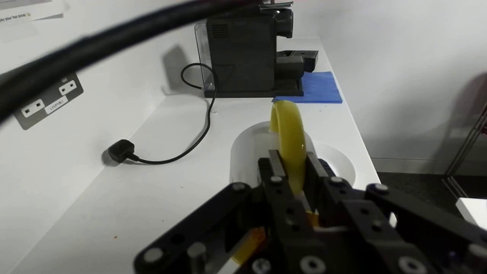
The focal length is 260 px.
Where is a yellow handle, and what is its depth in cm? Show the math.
Pixel: (286, 122)
Edge pixels: (279, 100), (302, 186)
Span in the image = sqrt((302 - 279)^2 + (186 - 100)^2) = 89 px
Real span: about 5.9 cm
Depth = focal length * real span / span in the image = 260 * 5.9 / 89 = 17.2 cm
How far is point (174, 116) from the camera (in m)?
0.759
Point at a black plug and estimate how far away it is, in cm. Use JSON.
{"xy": [122, 148], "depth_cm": 56.7}
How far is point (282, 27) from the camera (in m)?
0.719
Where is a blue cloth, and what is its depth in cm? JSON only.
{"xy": [320, 90], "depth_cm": 82.7}
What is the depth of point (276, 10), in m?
0.701
